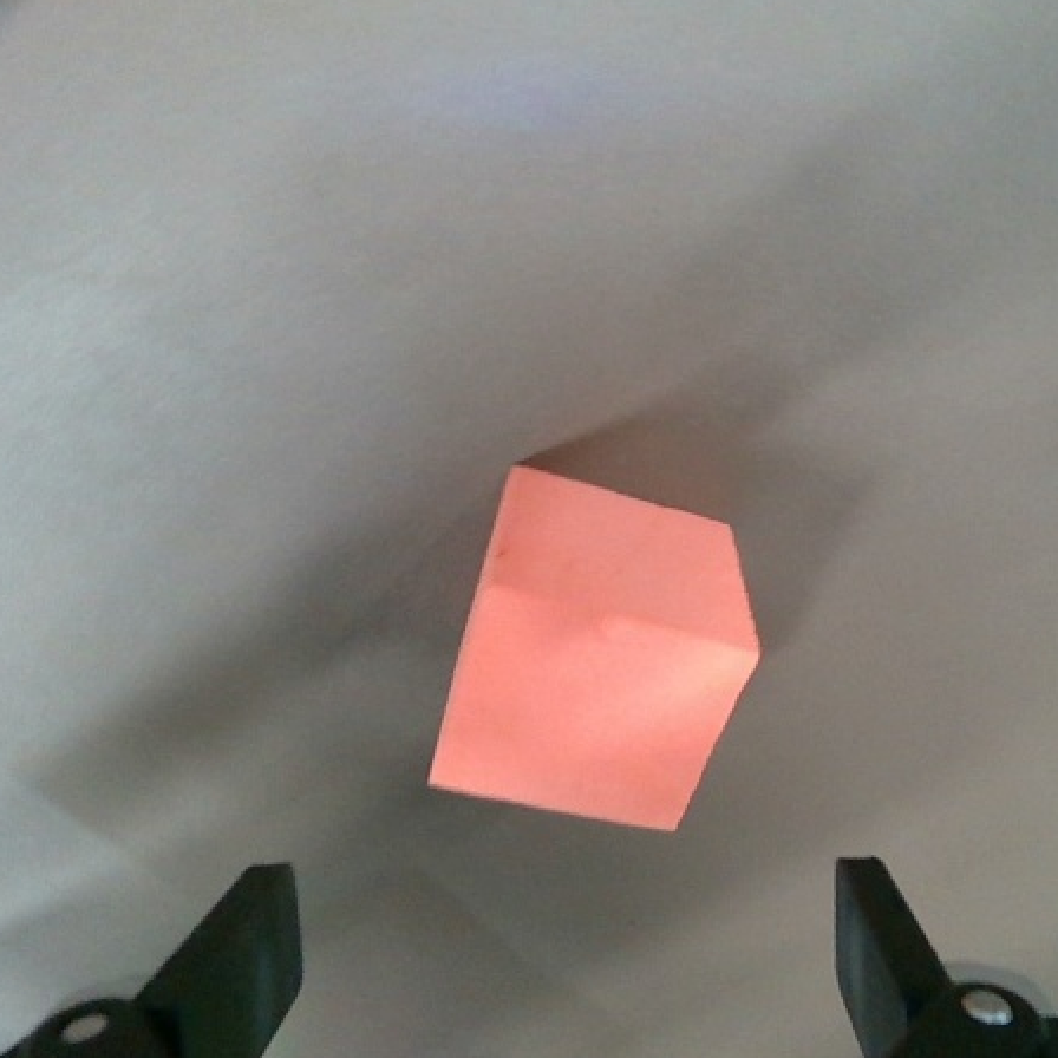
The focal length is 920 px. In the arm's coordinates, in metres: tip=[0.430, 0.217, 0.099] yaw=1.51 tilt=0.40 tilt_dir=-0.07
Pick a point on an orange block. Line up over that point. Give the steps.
Orange block: pixel (596, 674)
Spot straight below the gripper: (579, 746)
Gap right in the image ≈ 0.004 m
Gap up in the image ≈ 0.018 m
Image right, in the arm's axes = (cos(yaw), sin(yaw)) = (cos(1.51), sin(1.51)) = (0.061, 0.998)
Image up, in the arm's axes = (-sin(yaw), cos(yaw)) = (-0.998, 0.061)
Move = gap right · image right + gap up · image up = 0.004 · (0.061, 0.998) + 0.018 · (-0.998, 0.061) = (-0.018, 0.005) m
Goal = tip + move = (0.430, 0.217) + (-0.018, 0.005) = (0.412, 0.222) m
Length of the move = √((-0.018)² + 0.005²) = 0.019 m
Already lined up (within 0.02 m)? 0.019 < 0.02, so yes
